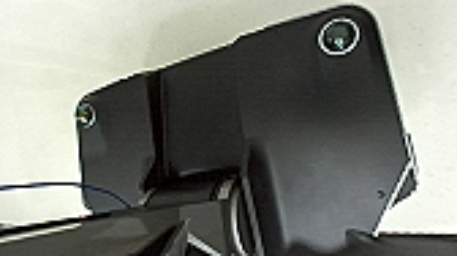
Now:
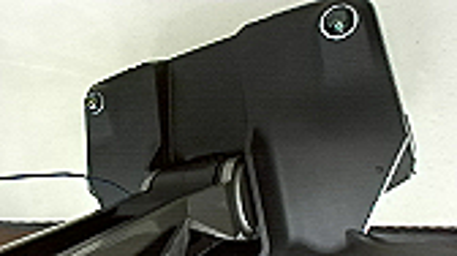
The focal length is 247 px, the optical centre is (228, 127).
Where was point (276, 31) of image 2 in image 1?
[272, 44]
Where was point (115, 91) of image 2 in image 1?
[107, 103]
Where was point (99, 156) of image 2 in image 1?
[93, 170]
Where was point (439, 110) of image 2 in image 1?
[441, 116]
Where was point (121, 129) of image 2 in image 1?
[114, 143]
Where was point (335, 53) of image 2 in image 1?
[335, 69]
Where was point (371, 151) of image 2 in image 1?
[371, 173]
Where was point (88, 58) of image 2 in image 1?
[79, 61]
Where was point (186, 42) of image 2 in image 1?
[181, 46]
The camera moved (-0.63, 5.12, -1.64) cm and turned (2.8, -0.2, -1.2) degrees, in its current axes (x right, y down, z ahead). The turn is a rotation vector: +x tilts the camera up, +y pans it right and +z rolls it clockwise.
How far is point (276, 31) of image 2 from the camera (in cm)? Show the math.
Same point in image 1: (272, 44)
Lens distortion: small
Corrected for the turn = (272, 44) rotated by (-2.8, 0.2, 1.2) degrees = (274, 58)
Disparity in y = 58 - 31 = 27 px
Pixels from centre = 58 - 127 = -69 px
Depth = (focal length * move down - pixels from centre * move ahead) / disparity = (247 * 5.12 - (-69) * (-1.64)) / 27 = (1264.64 - 113.16) / 27 = 1151.48 / 27 = 42.6 cm
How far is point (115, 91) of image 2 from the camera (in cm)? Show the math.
Same point in image 1: (107, 103)
Lens distortion: small
Corrected for the turn = (107, 103) rotated by (-2.8, 0.2, 1.2) degrees = (109, 113)
Disparity in y = 113 - 91 = 22 px
Pixels from centre = 113 - 127 = -14 px
Depth = (focal length * move down - pixels from centre * move ahead) / disparity = (247 * 5.12 - (-14) * (-1.64)) / 22 = (1264.64 - 22.96) / 22 = 1241.68 / 22 = 56.4 cm
